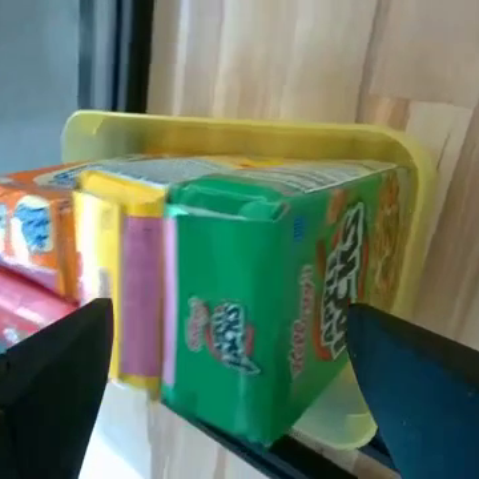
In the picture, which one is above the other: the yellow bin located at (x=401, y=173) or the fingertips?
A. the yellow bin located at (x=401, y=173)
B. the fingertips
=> A
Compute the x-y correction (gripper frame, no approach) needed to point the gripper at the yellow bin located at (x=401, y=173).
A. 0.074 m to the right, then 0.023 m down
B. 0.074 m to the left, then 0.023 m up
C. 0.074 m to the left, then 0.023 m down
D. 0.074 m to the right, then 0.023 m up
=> D
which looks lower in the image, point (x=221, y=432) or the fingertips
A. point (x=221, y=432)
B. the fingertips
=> A
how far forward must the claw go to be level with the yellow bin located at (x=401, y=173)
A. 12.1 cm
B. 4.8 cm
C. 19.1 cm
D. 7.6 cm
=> D
